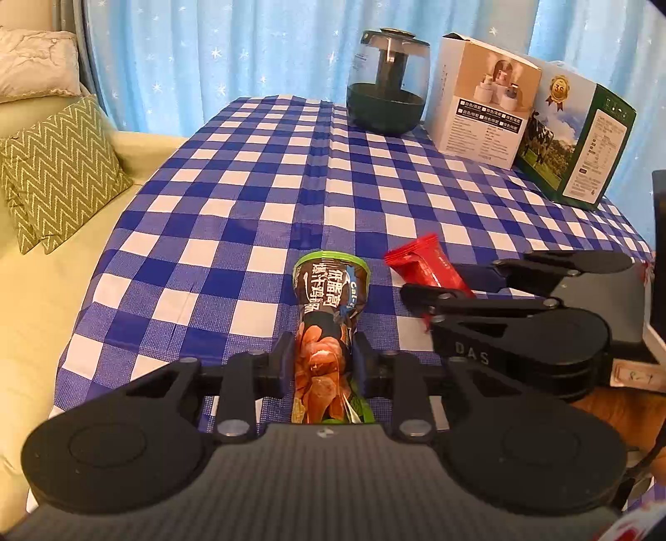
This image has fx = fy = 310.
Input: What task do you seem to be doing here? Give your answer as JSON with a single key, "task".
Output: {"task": "grasping a snack package with the gripper in front, while another gripper is by a red packet"}
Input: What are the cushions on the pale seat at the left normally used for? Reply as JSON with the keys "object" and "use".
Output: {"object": "cushions", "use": "supporting the back and making a seat more comfortable"}
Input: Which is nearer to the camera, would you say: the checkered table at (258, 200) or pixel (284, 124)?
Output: the checkered table at (258, 200)
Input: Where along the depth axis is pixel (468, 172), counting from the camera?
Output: approx. 15.2 in
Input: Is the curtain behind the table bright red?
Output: No, the curtain behind the table is light blue.
